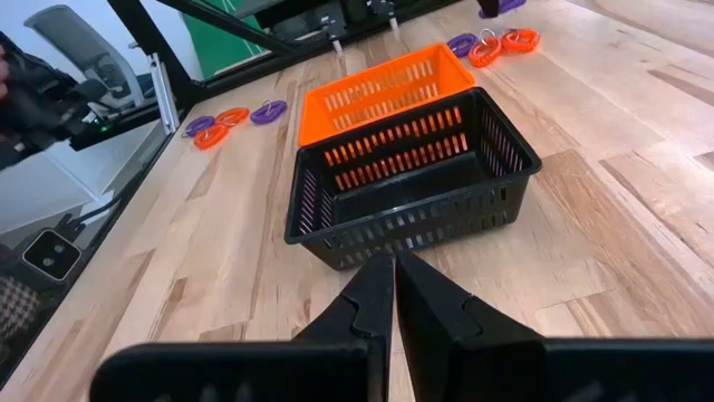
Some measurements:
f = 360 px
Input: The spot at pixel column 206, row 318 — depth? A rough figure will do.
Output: Around 11 inches.
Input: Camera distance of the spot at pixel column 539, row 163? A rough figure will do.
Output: Estimated at 8 inches.
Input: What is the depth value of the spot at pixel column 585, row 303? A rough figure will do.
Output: About 7 inches.
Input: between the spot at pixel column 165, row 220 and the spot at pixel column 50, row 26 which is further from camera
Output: Farther: the spot at pixel column 50, row 26
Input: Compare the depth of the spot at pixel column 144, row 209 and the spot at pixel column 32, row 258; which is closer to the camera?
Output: That's the spot at pixel column 32, row 258.
